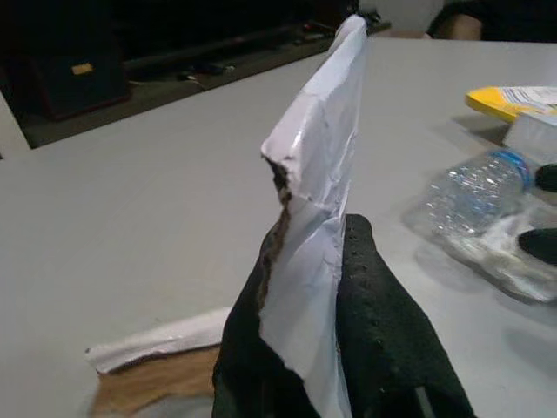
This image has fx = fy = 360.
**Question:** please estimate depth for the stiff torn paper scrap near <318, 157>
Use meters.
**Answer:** 0.067m

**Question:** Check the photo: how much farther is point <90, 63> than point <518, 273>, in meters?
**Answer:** 0.623m

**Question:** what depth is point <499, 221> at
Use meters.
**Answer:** 0.251m

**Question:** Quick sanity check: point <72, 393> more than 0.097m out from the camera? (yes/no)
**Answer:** yes

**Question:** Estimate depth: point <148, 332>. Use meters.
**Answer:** 0.207m

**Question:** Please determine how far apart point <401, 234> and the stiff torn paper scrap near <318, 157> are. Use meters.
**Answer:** 0.223m

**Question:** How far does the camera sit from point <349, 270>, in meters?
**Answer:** 0.070m

